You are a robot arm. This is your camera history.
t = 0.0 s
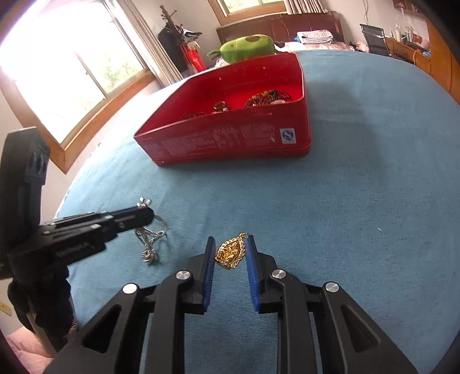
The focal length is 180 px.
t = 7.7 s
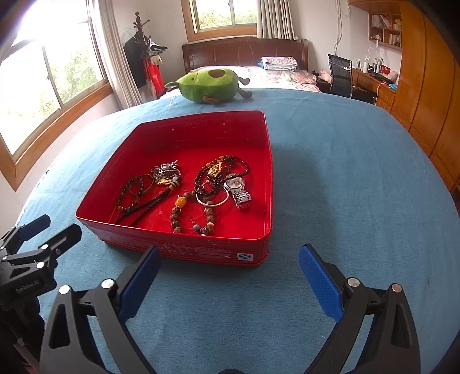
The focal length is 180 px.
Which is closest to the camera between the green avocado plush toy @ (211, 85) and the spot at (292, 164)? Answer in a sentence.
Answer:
The spot at (292, 164) is closest.
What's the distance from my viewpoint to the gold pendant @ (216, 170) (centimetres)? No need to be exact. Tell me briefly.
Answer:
Roughly 27cm from the viewpoint.
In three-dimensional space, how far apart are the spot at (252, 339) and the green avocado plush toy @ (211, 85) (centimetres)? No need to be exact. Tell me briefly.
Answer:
About 54cm apart.
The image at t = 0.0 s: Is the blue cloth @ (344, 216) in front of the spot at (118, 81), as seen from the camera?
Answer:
Yes
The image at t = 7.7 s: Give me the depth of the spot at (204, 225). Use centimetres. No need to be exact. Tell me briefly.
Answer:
Roughly 22cm from the viewpoint.
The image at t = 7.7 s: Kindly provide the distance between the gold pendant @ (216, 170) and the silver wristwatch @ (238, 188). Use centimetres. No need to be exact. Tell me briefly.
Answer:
About 5cm, straight-line.
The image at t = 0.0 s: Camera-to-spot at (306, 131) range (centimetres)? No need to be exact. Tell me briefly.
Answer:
Somewhere near 16cm.
